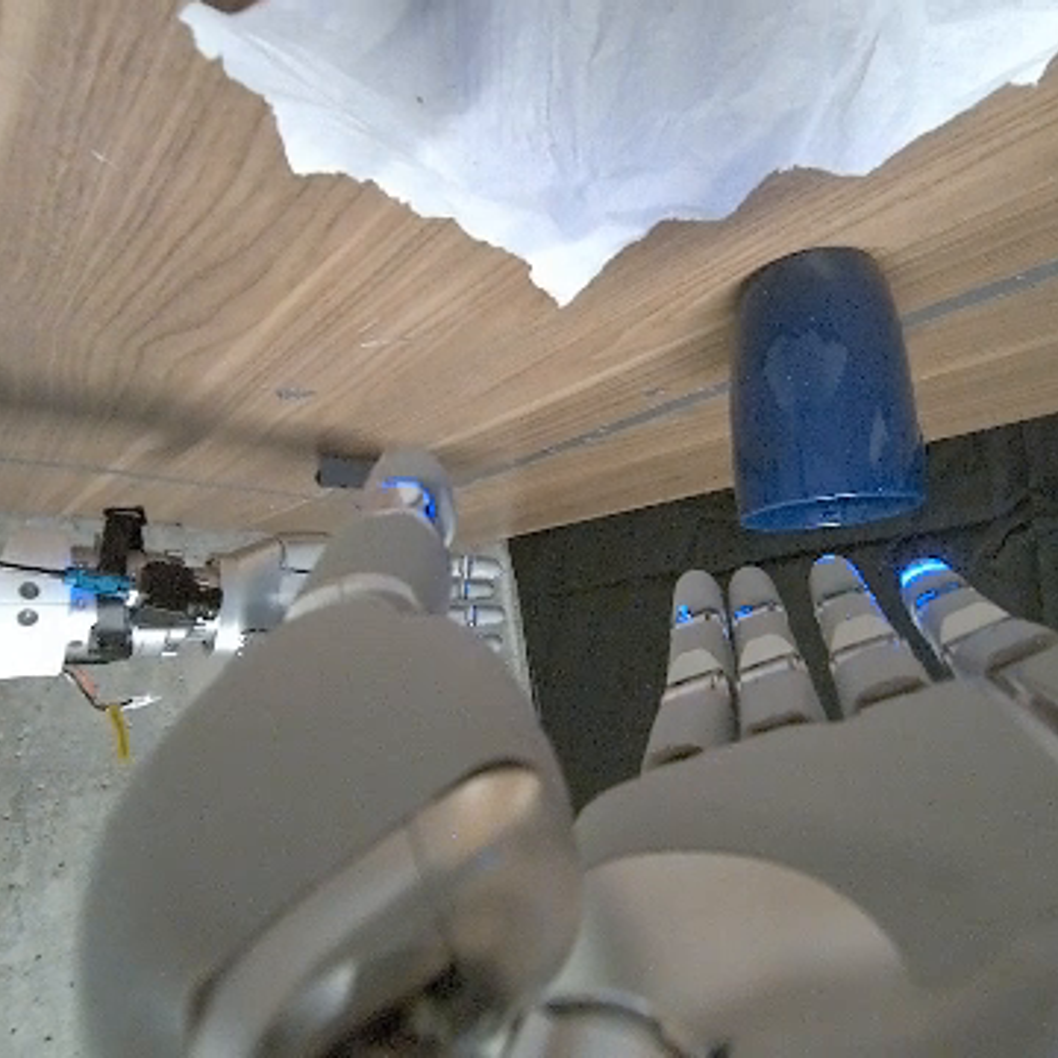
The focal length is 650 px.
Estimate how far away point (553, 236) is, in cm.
25.5
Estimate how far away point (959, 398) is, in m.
0.48
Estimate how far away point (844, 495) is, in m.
0.28
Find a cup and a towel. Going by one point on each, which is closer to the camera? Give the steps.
Cup: pixel (827, 383), depth ≈ 27.9 cm
Towel: pixel (630, 107), depth ≈ 20.1 cm
Compare the depths: 20.1 < 27.9
Closer to the camera: towel
